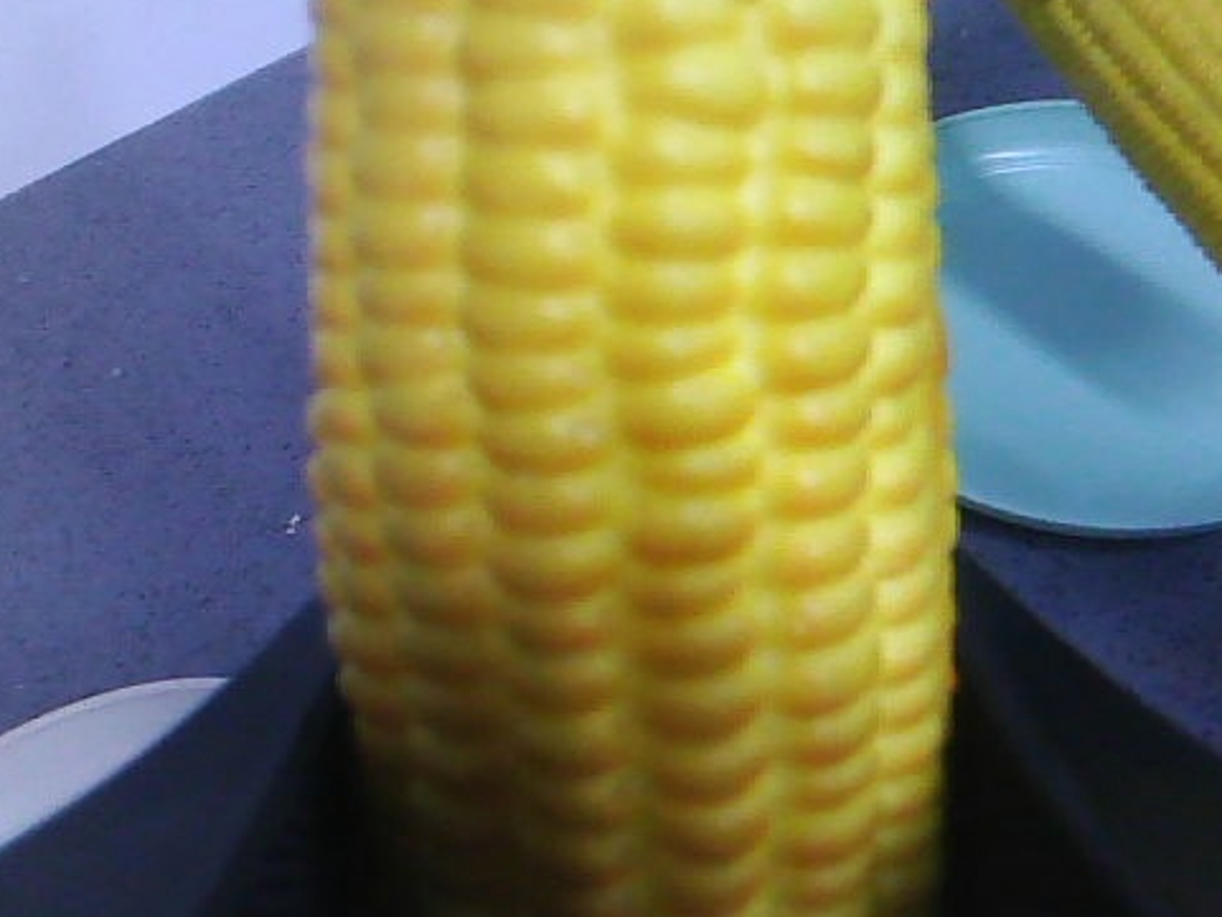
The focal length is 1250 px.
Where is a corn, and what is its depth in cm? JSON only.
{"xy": [636, 468], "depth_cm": 7.6}
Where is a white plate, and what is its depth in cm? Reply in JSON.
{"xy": [21, 778], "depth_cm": 35.0}
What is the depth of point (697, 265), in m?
0.074
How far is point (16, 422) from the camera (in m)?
0.482
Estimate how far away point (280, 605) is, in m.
0.402
